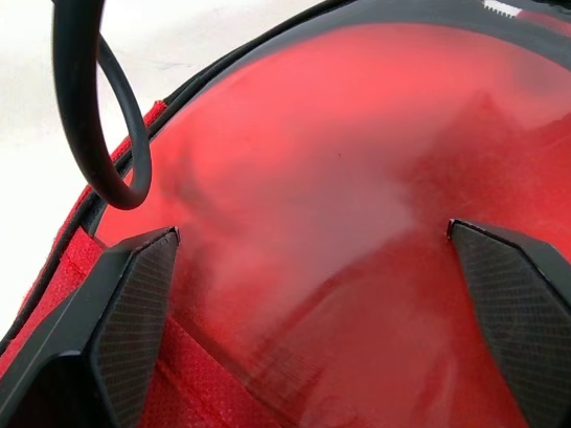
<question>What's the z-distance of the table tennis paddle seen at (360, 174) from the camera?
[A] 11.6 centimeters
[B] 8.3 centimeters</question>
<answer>A</answer>
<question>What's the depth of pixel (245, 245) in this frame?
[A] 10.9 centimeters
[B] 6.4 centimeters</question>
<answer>A</answer>
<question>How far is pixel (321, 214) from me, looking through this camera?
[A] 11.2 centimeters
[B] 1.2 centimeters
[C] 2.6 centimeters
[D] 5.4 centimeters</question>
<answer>A</answer>
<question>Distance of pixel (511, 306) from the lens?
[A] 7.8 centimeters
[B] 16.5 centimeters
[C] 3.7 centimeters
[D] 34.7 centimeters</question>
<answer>A</answer>
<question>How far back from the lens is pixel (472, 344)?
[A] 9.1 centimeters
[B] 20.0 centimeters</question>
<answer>A</answer>
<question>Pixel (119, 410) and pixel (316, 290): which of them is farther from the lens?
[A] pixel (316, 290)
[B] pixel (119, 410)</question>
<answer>A</answer>
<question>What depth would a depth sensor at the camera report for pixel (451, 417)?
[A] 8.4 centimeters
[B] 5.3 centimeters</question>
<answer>A</answer>
